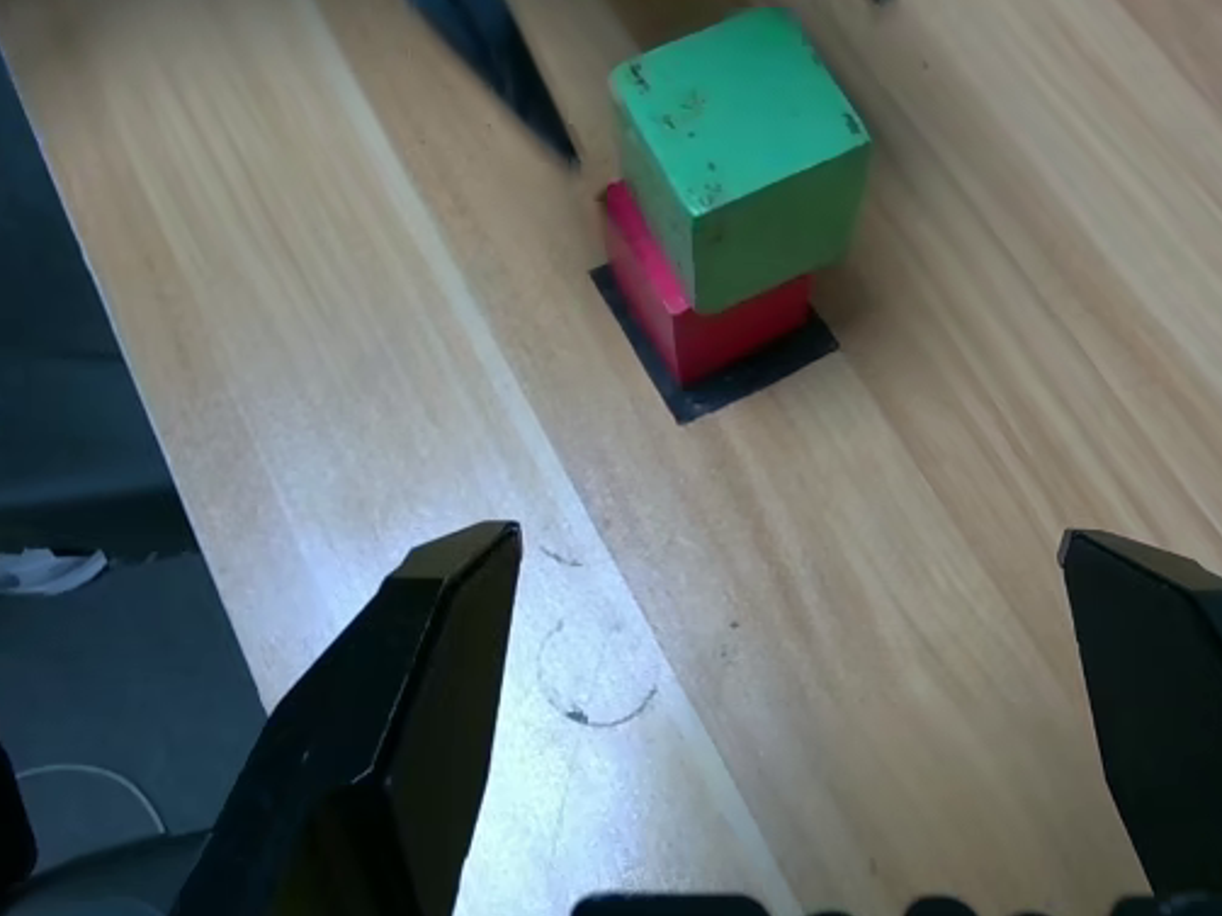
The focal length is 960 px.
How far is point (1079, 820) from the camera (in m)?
0.218
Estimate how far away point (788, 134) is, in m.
0.191
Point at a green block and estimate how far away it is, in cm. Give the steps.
Pixel: (742, 142)
Edges: (693, 35), (798, 276)
Span in pixels = √((798 − 693)² + (276 − 35)²) = 263 px
Actual span ≈ 5.4 cm
Distance from the camera = focal length × actual span / span in pixels = 960 × 5.4 / 263 = 19.7 cm
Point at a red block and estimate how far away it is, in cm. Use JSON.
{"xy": [700, 343], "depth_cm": 23.7}
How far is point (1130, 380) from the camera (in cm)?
25.3
